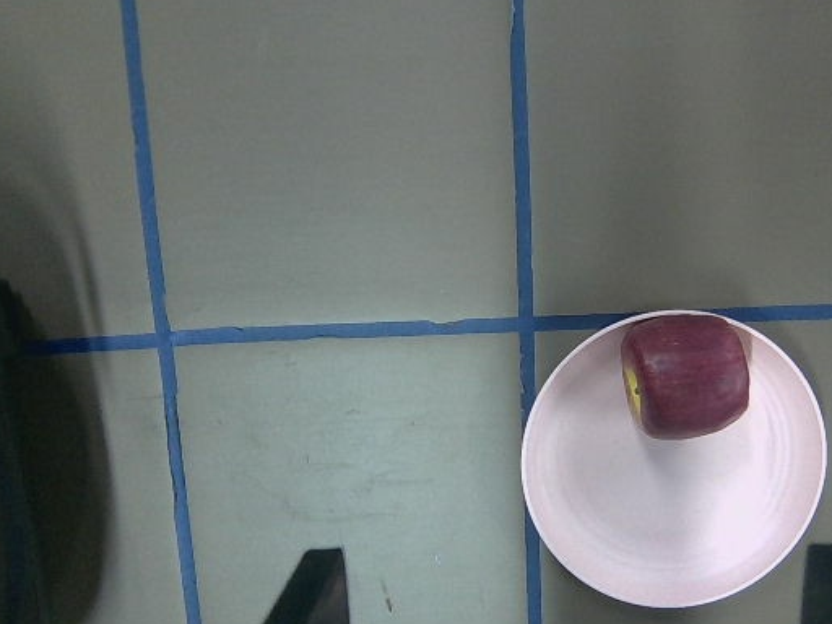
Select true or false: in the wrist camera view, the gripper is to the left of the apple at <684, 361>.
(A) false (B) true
B
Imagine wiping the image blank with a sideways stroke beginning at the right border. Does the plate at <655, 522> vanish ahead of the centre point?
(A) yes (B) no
A
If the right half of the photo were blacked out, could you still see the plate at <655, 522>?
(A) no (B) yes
A
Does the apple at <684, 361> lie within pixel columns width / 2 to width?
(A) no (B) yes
B
